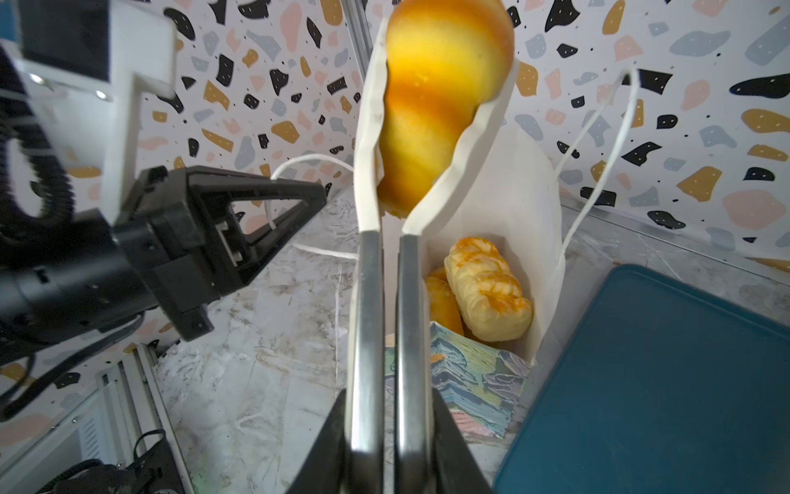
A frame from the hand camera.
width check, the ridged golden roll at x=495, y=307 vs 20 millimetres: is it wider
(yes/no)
Yes
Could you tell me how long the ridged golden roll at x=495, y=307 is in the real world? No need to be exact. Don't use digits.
One hundred six millimetres
